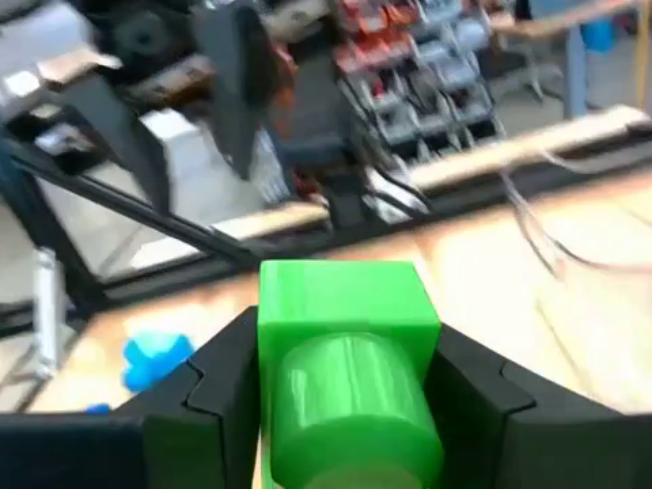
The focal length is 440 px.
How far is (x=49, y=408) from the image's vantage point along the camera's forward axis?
16.05 inches

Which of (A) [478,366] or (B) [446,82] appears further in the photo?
(B) [446,82]

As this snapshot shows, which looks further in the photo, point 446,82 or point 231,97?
point 446,82

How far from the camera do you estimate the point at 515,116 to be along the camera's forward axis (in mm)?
3247

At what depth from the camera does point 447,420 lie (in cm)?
7.5

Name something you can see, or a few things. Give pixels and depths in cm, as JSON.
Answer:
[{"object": "green brick", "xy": [347, 364], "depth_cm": 6.8}]

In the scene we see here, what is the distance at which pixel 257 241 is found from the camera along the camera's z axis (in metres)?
0.544

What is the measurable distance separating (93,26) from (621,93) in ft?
11.480

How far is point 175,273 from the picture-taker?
55.3cm

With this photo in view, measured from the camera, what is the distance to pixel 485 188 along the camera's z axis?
1.667 ft

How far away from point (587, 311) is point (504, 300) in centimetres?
5.7

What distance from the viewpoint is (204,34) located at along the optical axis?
0.645 ft

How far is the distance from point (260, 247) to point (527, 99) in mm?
3562

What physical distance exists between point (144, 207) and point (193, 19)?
321 millimetres

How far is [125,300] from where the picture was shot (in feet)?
1.796

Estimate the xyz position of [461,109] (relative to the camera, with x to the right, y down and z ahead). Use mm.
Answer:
(595, -602, 2014)

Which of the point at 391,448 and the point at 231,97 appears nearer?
the point at 391,448

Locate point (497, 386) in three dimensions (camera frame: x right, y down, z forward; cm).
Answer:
(2.5, 2.1, 6.6)
